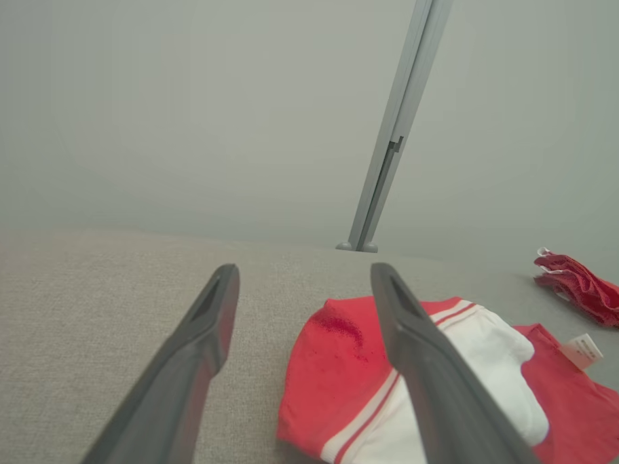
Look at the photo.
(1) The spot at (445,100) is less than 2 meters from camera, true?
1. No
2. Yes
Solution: 2.
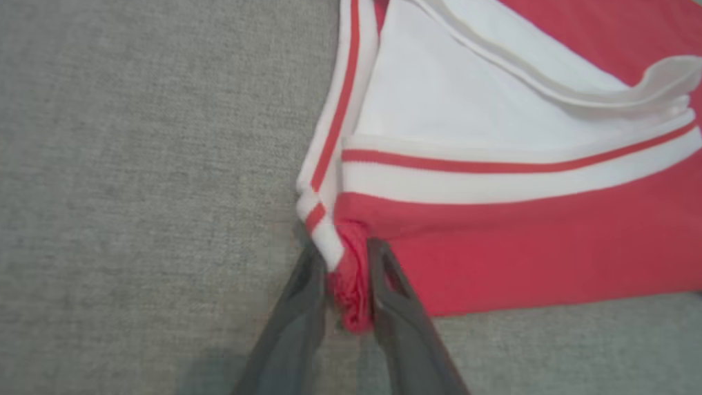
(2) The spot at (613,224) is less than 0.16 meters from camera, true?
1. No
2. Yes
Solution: 2.
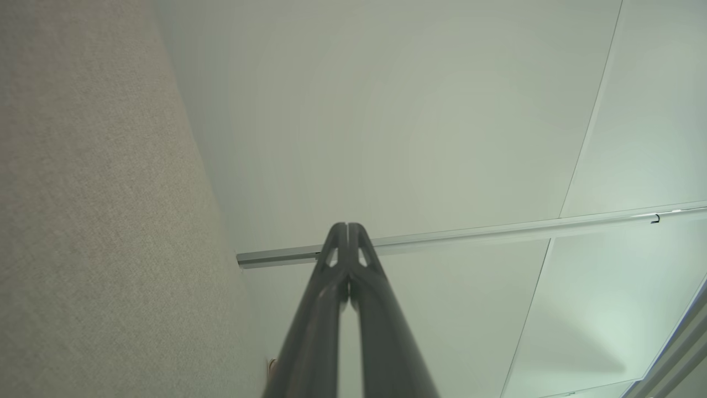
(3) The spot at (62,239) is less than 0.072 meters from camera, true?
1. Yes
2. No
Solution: 2.
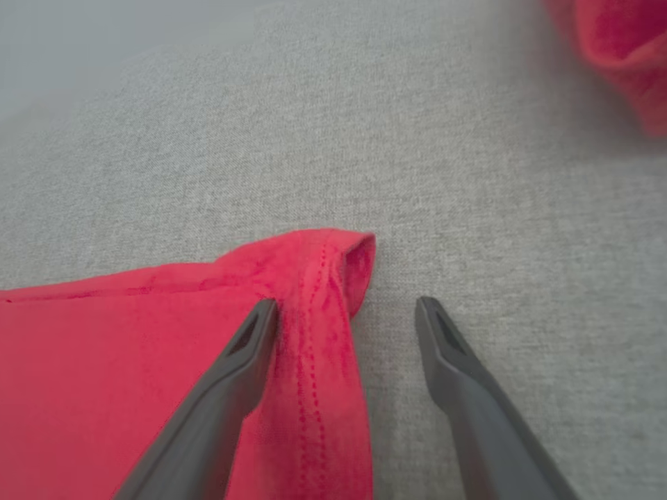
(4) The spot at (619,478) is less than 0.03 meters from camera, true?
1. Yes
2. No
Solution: 2.
